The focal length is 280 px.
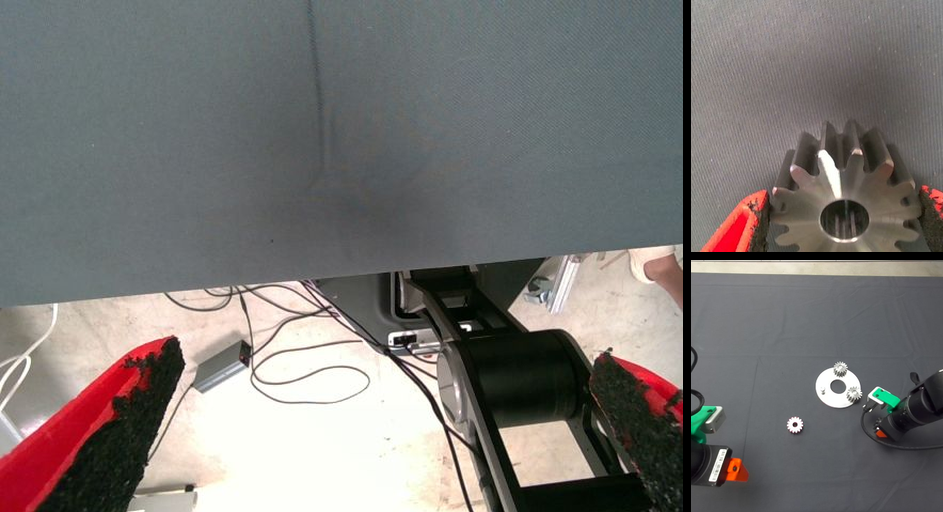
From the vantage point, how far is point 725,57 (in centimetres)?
10.0

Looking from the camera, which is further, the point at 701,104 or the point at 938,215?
the point at 701,104

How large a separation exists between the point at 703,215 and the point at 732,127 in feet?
0.154

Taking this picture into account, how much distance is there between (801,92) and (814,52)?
1.5 centimetres

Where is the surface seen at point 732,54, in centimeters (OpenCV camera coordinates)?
(-3.0, -2.5, 10.0)

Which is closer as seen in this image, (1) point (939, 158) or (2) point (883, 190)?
(2) point (883, 190)

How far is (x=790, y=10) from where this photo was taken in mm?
93

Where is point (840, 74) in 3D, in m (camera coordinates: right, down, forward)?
(0.008, -0.018, 0.100)

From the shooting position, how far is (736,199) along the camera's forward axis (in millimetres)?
122

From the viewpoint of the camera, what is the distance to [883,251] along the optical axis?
3.44 inches

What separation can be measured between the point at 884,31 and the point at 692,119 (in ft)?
0.258

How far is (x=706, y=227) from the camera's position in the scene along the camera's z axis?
0.129 m

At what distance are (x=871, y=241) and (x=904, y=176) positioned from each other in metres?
0.023

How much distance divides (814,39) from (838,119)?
3.0cm

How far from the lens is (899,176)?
0.082 metres

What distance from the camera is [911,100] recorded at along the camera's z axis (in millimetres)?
102

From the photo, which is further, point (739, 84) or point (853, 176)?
point (739, 84)

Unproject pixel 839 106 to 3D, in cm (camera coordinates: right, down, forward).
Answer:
(0.8, -0.7, 10.4)

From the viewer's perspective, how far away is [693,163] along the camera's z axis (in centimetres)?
11.7

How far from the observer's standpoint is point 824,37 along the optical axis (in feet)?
0.314

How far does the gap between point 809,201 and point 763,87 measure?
0.045 m
